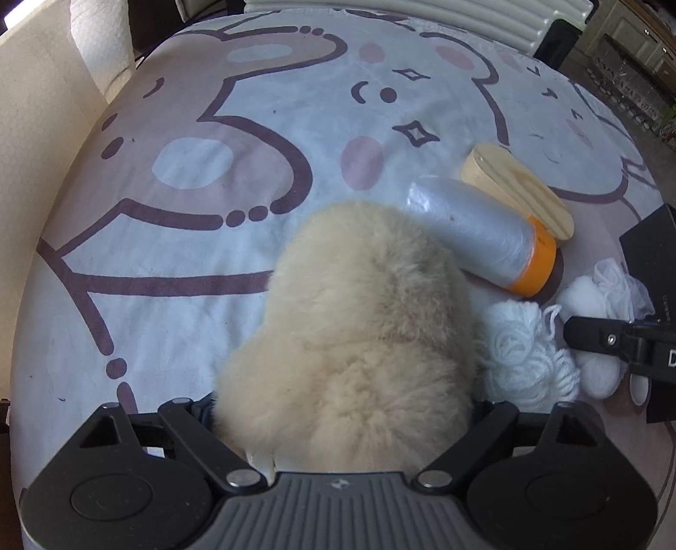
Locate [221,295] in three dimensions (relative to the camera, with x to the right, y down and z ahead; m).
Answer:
(-0.066, 0.011, 0.176)

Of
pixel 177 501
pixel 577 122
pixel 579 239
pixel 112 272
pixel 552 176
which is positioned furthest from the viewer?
pixel 577 122

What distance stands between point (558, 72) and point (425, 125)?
0.36 meters

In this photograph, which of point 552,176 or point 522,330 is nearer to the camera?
point 522,330

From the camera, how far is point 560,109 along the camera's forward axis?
31.3cm

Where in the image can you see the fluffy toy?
(352, 330)

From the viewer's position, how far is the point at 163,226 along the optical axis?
0.638 ft

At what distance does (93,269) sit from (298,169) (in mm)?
160

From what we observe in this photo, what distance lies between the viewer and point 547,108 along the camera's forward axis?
306 millimetres

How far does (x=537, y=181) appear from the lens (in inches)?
8.18

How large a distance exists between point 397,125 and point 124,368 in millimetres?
260

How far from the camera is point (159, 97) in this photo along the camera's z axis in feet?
0.85

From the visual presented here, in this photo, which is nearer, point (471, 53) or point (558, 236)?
point (558, 236)

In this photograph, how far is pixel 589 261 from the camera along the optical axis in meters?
0.21

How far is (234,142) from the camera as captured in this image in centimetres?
22.6

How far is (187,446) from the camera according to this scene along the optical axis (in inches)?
2.64

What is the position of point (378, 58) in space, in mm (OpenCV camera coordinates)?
(42, -233, 293)

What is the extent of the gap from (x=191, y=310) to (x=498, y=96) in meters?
0.36
